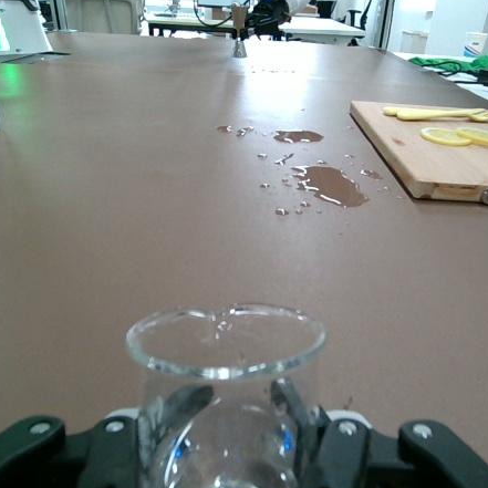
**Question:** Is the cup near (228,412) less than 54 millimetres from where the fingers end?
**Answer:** yes

